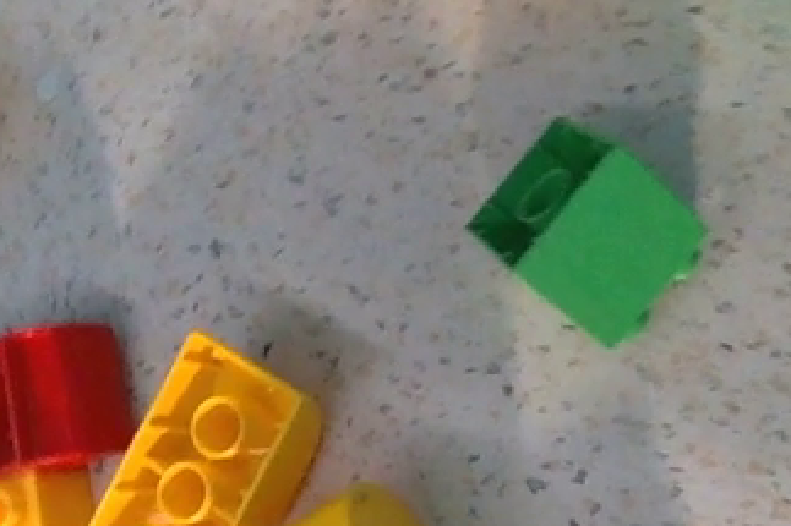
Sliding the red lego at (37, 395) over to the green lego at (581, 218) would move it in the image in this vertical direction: up.
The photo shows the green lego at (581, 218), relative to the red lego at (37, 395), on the right.
